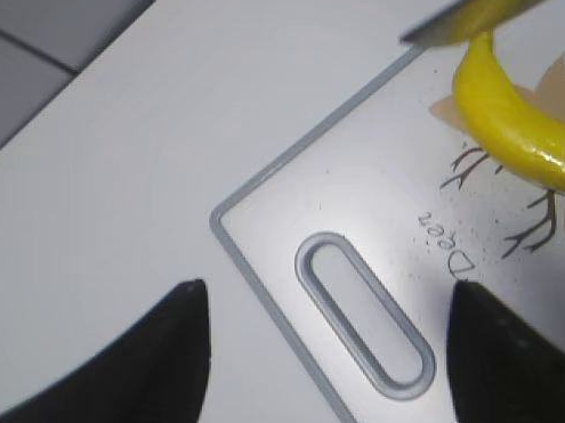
Depth to the spot at pixel x=11, y=352, please. Tell me briefly.

It's roughly 41.8 cm from the lens.

Work out how far the spot at pixel x=539, y=220 is from the camera's viewpoint. Tell me briefly.

The spot at pixel x=539, y=220 sits about 31.4 cm away.

Estimate how far from the lens the spot at pixel x=455, y=149 is. Tell me briefly.

The depth is 33.3 cm.

What's the camera depth reading for the spot at pixel x=21, y=285? Tell me briefly.

About 42.3 cm.

